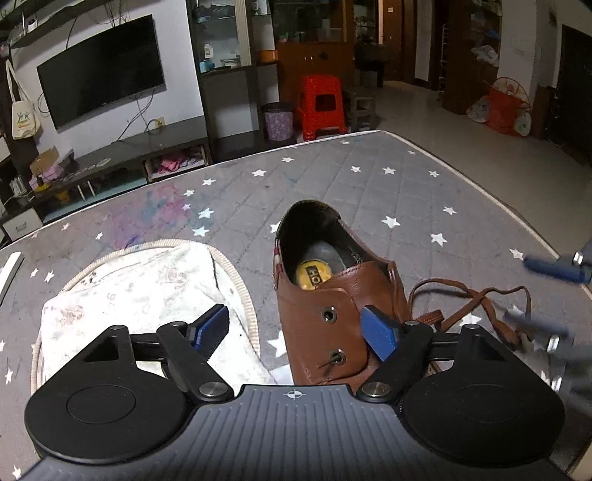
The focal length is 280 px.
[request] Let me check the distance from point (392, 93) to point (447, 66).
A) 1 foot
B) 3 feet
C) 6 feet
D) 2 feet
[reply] B)
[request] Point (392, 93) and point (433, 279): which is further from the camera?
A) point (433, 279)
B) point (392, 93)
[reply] B)
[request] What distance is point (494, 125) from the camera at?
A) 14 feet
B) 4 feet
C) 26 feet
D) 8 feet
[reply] D)
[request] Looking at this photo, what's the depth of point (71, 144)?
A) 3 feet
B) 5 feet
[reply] B)
